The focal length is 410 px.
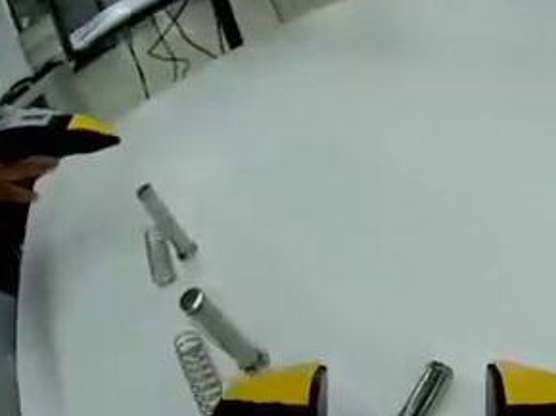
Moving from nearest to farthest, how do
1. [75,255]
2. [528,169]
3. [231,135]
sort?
[528,169] < [75,255] < [231,135]

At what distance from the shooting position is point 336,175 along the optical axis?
28.7 cm

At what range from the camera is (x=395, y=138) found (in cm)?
29.3

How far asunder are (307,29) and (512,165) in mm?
471

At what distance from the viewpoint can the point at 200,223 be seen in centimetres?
30.8

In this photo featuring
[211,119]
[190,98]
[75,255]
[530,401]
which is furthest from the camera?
[190,98]

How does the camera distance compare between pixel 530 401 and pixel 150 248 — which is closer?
pixel 530 401

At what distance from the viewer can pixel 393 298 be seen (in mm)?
192

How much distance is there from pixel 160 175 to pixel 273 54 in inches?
10.55

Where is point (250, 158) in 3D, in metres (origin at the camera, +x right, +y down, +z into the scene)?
(-0.025, -0.043, 0.354)

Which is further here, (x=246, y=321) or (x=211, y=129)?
(x=211, y=129)

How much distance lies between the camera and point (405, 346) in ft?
0.559

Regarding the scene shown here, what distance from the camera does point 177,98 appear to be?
572mm

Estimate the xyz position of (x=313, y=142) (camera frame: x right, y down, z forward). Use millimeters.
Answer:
(29, -54, 333)

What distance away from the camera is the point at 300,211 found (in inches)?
10.68

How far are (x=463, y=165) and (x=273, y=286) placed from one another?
0.142m

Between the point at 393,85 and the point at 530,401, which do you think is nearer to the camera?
the point at 530,401

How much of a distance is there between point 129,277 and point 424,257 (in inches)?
8.47

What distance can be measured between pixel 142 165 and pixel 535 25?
0.478 meters

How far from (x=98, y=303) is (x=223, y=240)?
116 millimetres

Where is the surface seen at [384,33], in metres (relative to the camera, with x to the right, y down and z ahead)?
(0.129, -0.228, 0.481)

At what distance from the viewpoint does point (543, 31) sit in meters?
0.349

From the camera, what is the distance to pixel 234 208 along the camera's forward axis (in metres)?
0.305
